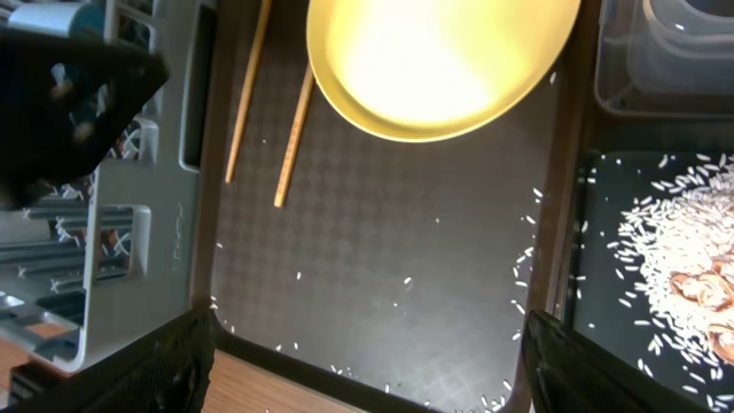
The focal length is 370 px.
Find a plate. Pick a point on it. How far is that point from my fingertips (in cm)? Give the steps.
Where the fingertips would meet: pixel (362, 341), depth ≈ 9.5 cm
Plate: pixel (442, 57), depth ≈ 25.9 cm
Ahead = object depth − fingertip depth = 25.9 − 9.5 = 16.4 cm
Right of the fingertips ≈ 5.5 cm
Down from the fingertips ≈ -13.7 cm
Distance = √(ahead² + right² + down²) = √(16.4² + 5.5² + (-13.7)²) = 22.1 cm
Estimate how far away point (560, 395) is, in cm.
8.1
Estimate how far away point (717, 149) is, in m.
0.20
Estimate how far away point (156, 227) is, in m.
0.32
